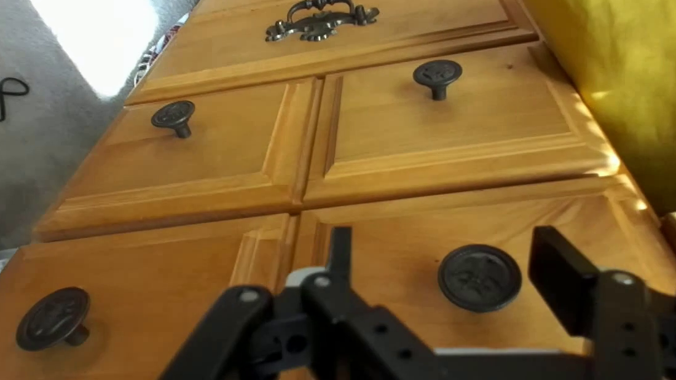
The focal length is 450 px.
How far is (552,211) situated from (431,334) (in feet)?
0.286

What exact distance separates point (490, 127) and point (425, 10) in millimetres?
191

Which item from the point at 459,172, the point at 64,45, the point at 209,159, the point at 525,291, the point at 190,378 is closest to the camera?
the point at 190,378

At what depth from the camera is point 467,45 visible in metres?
0.349

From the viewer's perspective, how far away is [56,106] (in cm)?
90.8

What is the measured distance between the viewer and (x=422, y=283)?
0.198 meters

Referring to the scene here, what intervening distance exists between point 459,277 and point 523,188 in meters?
0.076

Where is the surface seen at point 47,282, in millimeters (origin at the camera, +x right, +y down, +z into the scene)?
(-159, 51, 256)

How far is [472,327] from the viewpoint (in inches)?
6.98

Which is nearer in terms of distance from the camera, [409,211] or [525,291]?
[525,291]

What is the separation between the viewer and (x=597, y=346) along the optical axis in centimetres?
8.6

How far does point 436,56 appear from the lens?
0.352 m

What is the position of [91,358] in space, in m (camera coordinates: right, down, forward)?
(-0.111, 0.076, 0.210)

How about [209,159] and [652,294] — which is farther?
[209,159]

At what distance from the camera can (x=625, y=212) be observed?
202 mm

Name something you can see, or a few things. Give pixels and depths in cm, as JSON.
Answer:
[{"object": "yellow cushion", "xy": [648, 80], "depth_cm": 25.8}, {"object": "round drawer knob", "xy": [480, 279], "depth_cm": 17.7}]

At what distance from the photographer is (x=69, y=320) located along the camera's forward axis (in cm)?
20.5

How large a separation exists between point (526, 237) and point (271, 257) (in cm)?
12.5
